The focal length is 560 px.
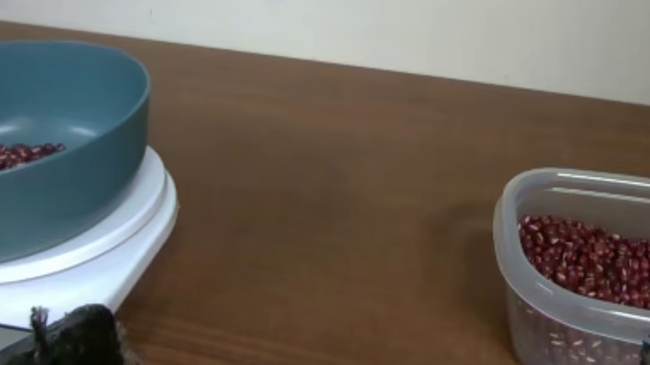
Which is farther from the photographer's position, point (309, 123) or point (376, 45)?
point (376, 45)

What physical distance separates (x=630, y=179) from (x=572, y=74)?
0.971ft

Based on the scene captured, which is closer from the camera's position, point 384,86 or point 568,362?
point 568,362

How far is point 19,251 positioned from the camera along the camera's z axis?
0.300 m

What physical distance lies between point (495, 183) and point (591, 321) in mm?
218

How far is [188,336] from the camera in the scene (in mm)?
315

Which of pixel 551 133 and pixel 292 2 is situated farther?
pixel 292 2

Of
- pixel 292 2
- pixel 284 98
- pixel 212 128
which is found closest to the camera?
pixel 212 128

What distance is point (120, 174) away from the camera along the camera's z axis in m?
0.301

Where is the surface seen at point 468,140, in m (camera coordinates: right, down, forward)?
(0.132, -0.038, 0.496)

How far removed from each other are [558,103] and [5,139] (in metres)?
0.495

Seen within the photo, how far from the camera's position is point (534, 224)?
31.4cm

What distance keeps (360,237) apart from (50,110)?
22.7 cm

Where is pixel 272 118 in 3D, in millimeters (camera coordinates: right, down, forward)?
(-47, -60, 518)

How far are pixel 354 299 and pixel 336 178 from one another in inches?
5.01

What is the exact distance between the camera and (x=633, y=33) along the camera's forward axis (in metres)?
0.532

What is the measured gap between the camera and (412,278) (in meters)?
0.351

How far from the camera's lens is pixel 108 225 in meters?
0.325

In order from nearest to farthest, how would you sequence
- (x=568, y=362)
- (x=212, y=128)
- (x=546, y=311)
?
(x=546, y=311), (x=568, y=362), (x=212, y=128)

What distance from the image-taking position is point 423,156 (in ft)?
1.546

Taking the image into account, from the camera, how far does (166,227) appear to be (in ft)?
1.183

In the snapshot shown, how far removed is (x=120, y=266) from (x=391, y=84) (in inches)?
13.96

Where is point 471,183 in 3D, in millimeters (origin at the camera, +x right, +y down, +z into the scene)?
(119, 1, 441)
